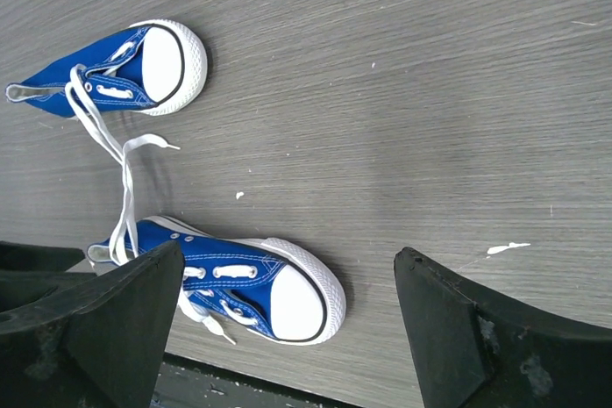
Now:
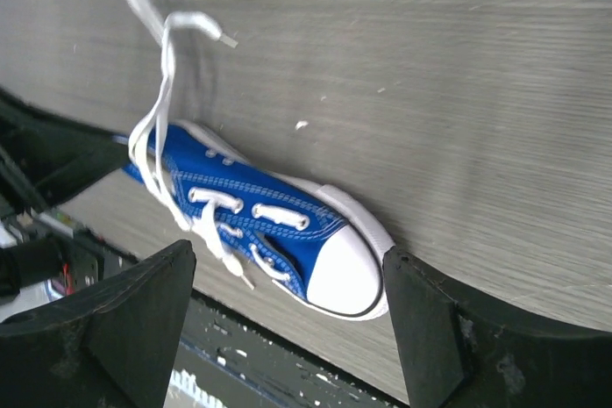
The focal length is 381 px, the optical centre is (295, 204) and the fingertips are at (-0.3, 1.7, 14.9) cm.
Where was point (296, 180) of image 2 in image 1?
[244, 240]
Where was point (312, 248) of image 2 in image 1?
[265, 290]
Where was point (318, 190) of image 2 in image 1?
[262, 243]
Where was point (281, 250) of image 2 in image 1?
[245, 299]
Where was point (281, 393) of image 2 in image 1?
out of view
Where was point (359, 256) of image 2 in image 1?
[300, 286]
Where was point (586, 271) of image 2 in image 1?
[467, 251]
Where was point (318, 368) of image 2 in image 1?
[304, 403]
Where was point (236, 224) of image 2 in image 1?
[204, 287]
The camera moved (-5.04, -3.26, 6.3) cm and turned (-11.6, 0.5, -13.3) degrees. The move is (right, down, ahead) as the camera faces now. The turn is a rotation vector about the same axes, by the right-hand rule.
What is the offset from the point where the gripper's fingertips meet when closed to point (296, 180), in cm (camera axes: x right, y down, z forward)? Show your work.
In image 1: (244, 240)
Lens distortion: small
With the camera's turn undone = (244, 240) rotated by (11.6, -0.5, 13.3) degrees = (242, 150)
Shift in x = 242 − 296 = -54 px
Pixels from centre = 242 − 295 = -53 px
Depth = (focal length × move right − pixels from centre × move ahead) ÷ shift = (381 × (-5.04) − (-53) × 6.3) ÷ (-54) = (-1920.24 − (-333.9)) ÷ (-54) = -1586.34 ÷ (-54) = 29.4 cm
Right of the camera = (x − centre x) × depth ÷ focal length = (296 − 295) × 29.4 ÷ 381 = 0.1 cm
Down from the camera = (y − centre y) × depth ÷ focal length = (180 − 204) × 29.4 ÷ 381 = -1.9 cm
From the fingertips = (right, down, depth) − fingertips = (0.1, -1.9, 29.4) − (-0.3, 1.7, 14.9) = (0.4, -3.6, 14.5) cm
Between the fingers? no
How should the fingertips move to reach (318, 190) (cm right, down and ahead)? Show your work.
In image 1: (262, 243)
Lens distortion: small
With the camera's turn undone = (262, 243) rotated by (11.6, -0.5, 13.3) degrees = (259, 157)
Shift in x = 259 − 318 = -59 px
Pixels from centre = 259 − 295 = -36 px
Depth = (focal length × move right − pixels from centre × move ahead) ÷ shift = (381 × (-5.04) − (-36) × 6.3) ÷ (-59) = (-1920.24 − (-226.8)) ÷ (-59) = -1693.44 ÷ (-59) = 28.7 cm
Right of the camera = (x − centre x) × depth ÷ focal length = (318 − 295) × 28.7 ÷ 381 = 1.7 cm
Down from the camera = (y − centre y) × depth ÷ focal length = (190 − 204) × 28.7 ÷ 381 = -1.1 cm
From the fingertips = (right, down, depth) − fingertips = (1.7, -1.1, 28.7) − (-0.3, 1.7, 14.9) = (2.0, -2.8, 13.8) cm
Between the fingers? no
